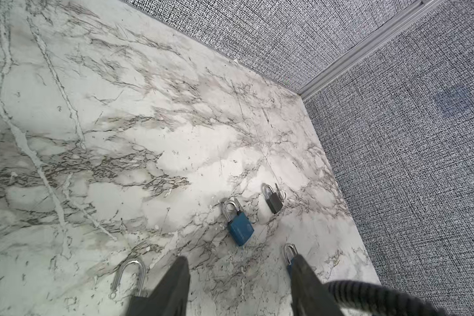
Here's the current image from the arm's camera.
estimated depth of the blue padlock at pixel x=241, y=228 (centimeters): 32.8
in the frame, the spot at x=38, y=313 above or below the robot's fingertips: below
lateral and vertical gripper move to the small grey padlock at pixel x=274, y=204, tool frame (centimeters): right by 7.2, down by 19.8
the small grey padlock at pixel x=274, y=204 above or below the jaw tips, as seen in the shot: above
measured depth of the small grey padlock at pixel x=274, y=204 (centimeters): 41.7
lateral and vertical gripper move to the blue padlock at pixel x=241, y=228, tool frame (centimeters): right by 0.7, down by 16.7
